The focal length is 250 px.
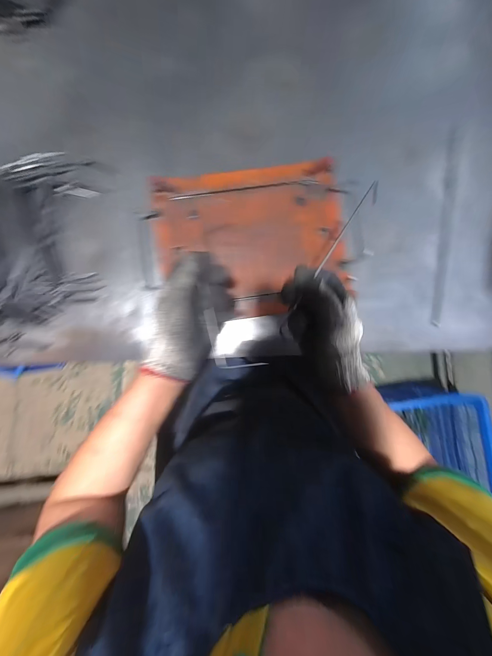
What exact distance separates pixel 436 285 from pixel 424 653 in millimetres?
457

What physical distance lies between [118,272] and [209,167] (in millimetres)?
253

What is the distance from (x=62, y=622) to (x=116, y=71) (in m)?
0.702

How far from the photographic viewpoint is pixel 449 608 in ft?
0.480

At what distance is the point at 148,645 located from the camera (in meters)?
0.153

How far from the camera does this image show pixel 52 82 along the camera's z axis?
0.442m

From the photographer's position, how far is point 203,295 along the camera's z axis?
290 mm

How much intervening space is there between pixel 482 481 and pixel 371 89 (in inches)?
48.27

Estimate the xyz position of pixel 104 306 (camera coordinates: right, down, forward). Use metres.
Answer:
(-0.236, -0.036, 0.417)

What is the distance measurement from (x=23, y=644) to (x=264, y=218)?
50.0cm

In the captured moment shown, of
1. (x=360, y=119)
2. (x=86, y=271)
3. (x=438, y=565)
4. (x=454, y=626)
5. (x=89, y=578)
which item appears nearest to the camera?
(x=454, y=626)

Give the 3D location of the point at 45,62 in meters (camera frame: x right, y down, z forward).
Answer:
(-0.353, -0.466, 0.441)

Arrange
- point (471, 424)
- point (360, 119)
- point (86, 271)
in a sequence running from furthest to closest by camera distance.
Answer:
point (471, 424) > point (360, 119) > point (86, 271)

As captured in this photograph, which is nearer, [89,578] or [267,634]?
[267,634]

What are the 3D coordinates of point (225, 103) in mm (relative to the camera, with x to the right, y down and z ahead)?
(-35, -389, 435)

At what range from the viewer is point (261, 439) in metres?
0.304

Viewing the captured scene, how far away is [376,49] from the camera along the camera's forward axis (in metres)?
0.462

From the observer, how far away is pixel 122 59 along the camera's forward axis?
1.408ft

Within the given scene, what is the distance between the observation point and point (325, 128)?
0.449m

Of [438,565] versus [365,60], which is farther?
[365,60]

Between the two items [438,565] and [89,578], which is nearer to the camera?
[438,565]

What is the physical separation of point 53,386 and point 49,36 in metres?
1.127

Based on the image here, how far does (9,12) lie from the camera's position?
423mm
